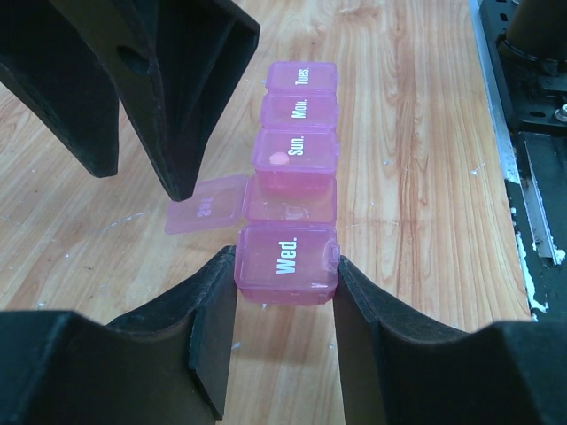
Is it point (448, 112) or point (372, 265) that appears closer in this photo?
point (372, 265)

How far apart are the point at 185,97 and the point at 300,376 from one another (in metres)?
0.132

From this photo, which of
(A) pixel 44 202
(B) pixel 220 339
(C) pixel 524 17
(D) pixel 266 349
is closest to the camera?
(B) pixel 220 339

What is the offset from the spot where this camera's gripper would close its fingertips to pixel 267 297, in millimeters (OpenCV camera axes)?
(-7, 12, -19)

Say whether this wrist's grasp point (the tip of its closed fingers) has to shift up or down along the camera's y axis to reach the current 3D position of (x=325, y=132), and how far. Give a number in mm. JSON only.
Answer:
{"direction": "up", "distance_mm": 59}

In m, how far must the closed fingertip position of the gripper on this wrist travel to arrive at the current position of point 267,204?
0.025

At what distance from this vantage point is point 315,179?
0.154 m

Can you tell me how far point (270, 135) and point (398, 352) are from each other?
12.7 centimetres

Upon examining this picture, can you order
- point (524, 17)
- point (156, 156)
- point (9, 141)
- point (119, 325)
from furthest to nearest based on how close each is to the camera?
1. point (524, 17)
2. point (9, 141)
3. point (156, 156)
4. point (119, 325)

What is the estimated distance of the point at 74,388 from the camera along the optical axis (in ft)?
0.133

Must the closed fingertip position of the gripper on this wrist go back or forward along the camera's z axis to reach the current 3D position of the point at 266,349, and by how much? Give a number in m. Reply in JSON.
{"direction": "forward", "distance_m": 0.020}

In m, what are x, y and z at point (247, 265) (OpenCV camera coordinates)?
(-0.015, 0.019, 0.130)

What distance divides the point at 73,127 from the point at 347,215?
0.489 ft

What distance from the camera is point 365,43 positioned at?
324mm

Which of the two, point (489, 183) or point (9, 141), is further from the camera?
point (9, 141)

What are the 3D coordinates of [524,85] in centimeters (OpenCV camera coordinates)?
(18.9, -10.5, 27.4)

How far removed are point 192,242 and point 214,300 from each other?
0.114 metres

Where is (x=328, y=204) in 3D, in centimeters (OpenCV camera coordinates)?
(1.7, -0.5, 14.8)

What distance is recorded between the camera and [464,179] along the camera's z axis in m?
0.230

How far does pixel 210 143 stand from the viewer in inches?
9.83

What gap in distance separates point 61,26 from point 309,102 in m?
0.109

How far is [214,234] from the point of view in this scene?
0.205 metres

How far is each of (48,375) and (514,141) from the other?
29.5 centimetres

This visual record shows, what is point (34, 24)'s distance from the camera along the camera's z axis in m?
0.113

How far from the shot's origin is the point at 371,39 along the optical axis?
12.93 inches

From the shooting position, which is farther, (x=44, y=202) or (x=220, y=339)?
(x=44, y=202)

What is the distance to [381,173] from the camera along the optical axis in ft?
0.764
